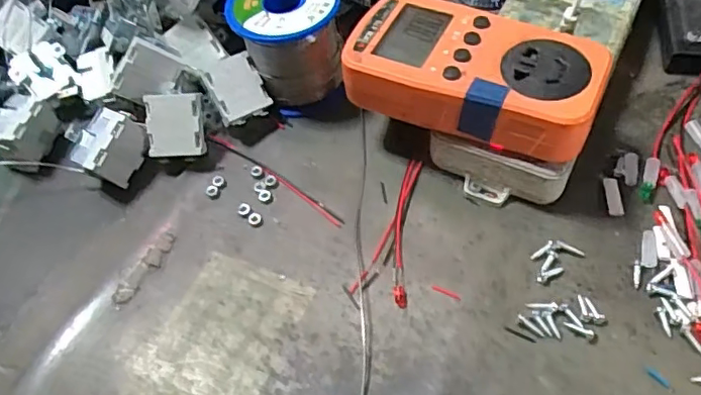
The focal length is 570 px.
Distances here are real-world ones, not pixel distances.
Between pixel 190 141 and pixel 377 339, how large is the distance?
15.4cm

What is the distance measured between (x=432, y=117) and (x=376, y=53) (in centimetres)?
4.4

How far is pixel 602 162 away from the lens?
0.317 m

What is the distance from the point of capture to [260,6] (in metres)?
0.329

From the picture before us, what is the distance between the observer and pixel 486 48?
28.3 cm

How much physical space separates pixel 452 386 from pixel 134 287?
6.58 inches

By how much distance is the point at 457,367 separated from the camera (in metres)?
0.262

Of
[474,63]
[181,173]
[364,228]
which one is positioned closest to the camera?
[474,63]

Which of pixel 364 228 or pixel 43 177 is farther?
pixel 43 177

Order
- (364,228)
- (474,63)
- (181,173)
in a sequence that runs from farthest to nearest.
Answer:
(181,173) → (364,228) → (474,63)

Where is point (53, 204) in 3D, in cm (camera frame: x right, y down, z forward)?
(-17.0, 0.4, 33.3)

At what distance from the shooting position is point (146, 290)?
0.299m

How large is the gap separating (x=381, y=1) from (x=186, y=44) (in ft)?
0.420

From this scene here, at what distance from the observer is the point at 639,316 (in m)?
0.265

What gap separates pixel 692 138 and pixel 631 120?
3.4 cm

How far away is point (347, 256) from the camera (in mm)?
301

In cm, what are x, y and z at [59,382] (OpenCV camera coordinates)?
(-13.5, 8.6, 27.1)

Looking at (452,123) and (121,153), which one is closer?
(452,123)

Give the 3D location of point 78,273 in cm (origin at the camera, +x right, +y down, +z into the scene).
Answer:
(-14.1, 3.9, 30.2)

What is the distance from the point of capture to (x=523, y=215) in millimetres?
302

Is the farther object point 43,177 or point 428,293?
point 43,177

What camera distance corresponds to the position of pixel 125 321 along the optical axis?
0.290m
